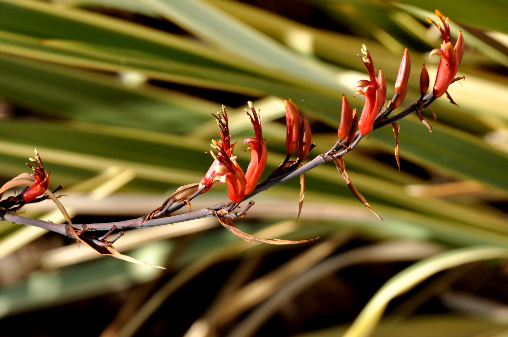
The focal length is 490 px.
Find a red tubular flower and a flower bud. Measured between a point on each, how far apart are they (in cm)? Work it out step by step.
Red tubular flower: at (255, 152), depth ~ 25.3 cm
Flower bud: at (292, 126), depth ~ 25.9 cm
Difference across the image ~ 2.4 cm
Depth difference = 25.9 - 25.3 = 0.6 cm
Straight-line distance = sqrt(difference across the image**2 + depth difference**2) = sqrt(2.4**2 + 0.6**2) = 2.5 cm
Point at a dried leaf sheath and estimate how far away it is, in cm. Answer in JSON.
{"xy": [252, 237], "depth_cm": 22.8}
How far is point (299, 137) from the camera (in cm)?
25.9
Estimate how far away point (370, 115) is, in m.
0.241
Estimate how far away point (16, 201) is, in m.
0.268
